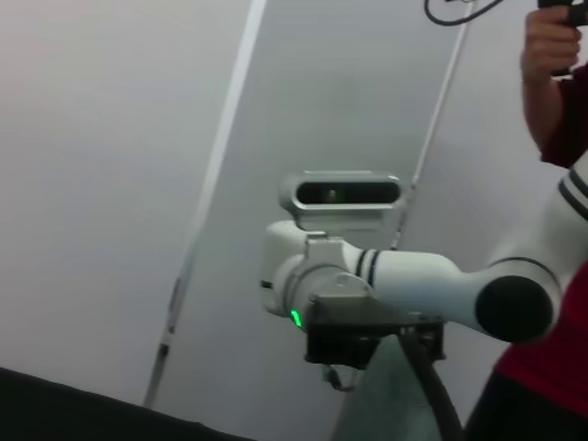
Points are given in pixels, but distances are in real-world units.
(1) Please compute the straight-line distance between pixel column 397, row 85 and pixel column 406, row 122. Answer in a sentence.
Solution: The distance is about 0.07 meters.
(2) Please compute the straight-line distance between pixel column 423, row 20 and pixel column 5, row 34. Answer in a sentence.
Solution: The distance is about 0.88 meters.
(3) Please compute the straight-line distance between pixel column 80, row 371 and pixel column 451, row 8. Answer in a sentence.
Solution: The distance is about 1.00 meters.
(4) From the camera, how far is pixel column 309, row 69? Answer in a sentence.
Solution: The depth is 1.55 meters.
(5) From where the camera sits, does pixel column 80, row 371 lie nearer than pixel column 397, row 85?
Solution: yep
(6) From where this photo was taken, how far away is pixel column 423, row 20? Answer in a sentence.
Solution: I'd say 1.53 meters.
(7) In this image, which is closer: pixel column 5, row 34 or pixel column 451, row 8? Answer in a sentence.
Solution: Pixel column 5, row 34 is closest.
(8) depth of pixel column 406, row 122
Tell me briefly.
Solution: Maybe 1.55 meters.
